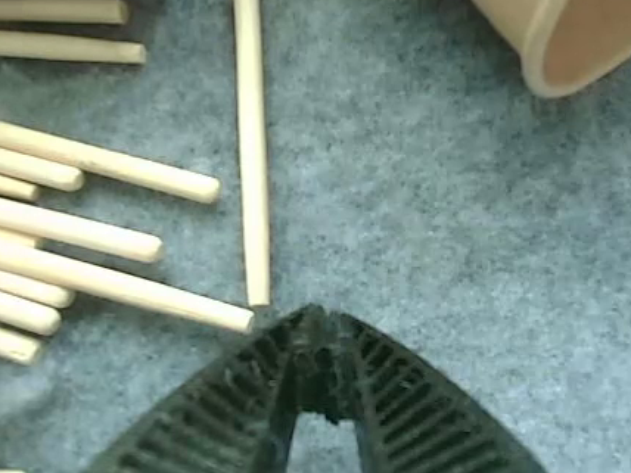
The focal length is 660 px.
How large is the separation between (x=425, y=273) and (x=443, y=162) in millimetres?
24

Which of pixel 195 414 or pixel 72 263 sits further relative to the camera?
pixel 72 263

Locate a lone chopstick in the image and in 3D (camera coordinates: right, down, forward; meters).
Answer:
(246, 86), at (-0.015, -0.033, 0.144)

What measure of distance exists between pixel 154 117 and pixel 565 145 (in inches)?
3.58

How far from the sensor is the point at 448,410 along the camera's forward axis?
98 millimetres

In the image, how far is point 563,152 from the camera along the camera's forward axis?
135 mm

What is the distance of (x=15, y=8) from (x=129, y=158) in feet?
0.15

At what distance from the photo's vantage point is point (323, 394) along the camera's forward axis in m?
0.12

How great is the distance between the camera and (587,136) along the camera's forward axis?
0.14 meters

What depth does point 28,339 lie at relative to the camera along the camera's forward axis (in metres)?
0.15

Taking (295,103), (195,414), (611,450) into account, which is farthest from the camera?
(295,103)

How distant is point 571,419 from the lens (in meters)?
0.13

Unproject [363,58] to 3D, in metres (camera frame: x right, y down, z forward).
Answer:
(0.011, -0.040, 0.146)

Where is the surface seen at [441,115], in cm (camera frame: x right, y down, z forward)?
(2.7, -2.6, 14.1)

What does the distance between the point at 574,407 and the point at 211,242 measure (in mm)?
82

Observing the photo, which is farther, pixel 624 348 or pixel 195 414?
pixel 624 348

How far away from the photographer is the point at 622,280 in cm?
13.0

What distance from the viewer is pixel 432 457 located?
0.09 m
